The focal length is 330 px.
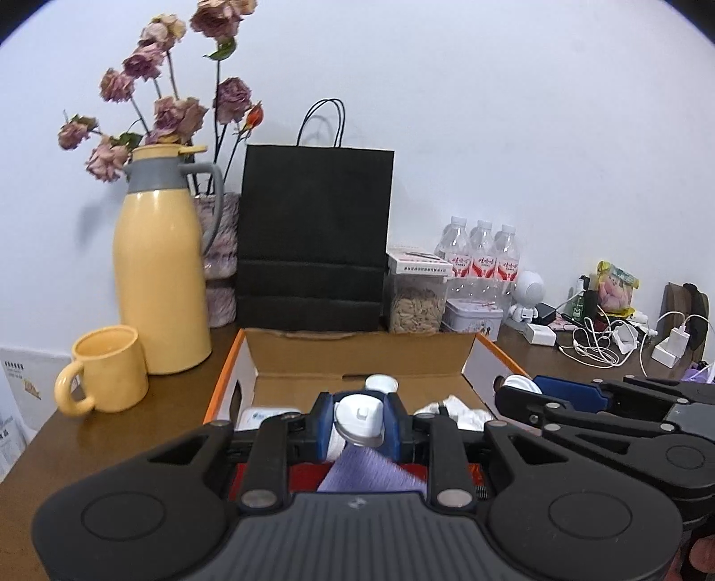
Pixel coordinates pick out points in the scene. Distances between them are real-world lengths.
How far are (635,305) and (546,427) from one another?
3.433ft

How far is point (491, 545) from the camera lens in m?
0.04

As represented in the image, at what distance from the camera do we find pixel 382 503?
0.06 meters

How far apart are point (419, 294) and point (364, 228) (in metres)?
0.15

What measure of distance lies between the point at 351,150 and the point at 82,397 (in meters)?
0.54

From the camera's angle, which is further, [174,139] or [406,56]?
[406,56]

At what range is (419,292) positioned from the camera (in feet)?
1.90

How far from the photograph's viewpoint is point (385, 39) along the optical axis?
49.5cm

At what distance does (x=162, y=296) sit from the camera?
1.237 feet

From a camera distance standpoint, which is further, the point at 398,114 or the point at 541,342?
the point at 541,342

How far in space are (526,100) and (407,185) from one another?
37.6cm

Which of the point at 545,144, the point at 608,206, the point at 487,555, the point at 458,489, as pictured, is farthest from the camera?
the point at 608,206

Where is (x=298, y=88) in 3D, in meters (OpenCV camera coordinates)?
(-0.117, -0.457, 0.525)

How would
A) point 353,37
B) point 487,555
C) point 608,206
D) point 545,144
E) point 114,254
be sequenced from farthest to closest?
point 608,206, point 545,144, point 353,37, point 114,254, point 487,555

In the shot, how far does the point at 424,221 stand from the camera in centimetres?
65.5

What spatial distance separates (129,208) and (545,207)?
819mm

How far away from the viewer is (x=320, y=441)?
10.0 cm

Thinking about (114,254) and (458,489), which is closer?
(458,489)

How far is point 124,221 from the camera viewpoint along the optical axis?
337 millimetres

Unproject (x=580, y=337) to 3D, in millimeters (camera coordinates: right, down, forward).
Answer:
(523, 36, 656)

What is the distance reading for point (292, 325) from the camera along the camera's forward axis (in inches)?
22.87

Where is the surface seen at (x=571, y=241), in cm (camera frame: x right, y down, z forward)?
(54.4, -20.7, 70.1)

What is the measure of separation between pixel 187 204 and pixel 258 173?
0.15 meters
